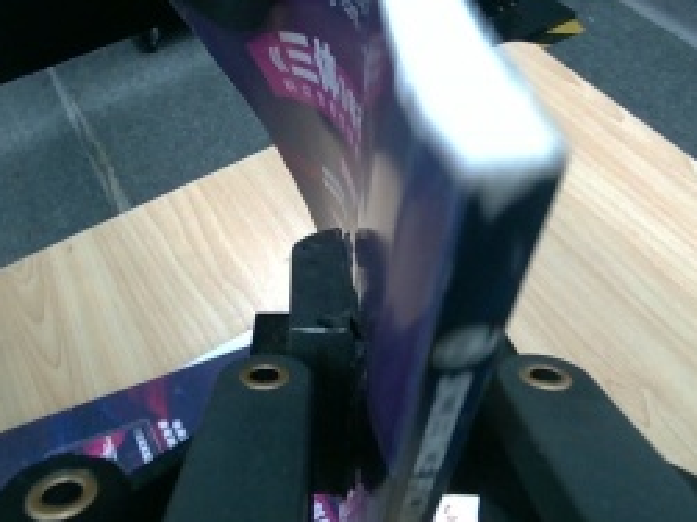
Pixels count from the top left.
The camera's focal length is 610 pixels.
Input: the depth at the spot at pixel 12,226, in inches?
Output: Approx. 48 inches
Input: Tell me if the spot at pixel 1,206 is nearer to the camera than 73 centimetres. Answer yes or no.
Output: No
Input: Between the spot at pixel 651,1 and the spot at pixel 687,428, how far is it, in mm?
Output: Approx. 1522 millimetres
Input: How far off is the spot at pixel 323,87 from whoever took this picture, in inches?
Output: Approx. 6 inches
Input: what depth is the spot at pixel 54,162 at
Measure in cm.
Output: Approx. 133 centimetres
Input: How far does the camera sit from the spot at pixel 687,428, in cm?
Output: Approx. 35 centimetres
